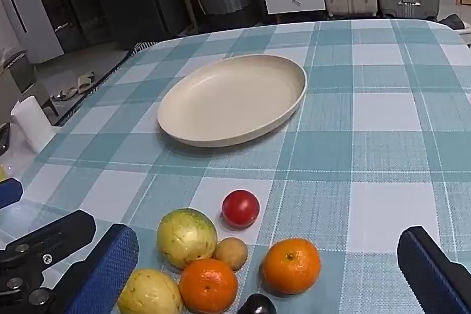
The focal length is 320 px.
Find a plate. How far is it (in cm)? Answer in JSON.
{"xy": [237, 99], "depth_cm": 42.3}
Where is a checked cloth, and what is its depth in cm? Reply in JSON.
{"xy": [400, 136], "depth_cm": 31.6}
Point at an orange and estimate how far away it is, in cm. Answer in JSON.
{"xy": [208, 284], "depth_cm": 19.7}
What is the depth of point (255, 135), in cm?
33.2
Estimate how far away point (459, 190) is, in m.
0.247
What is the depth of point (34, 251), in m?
0.104
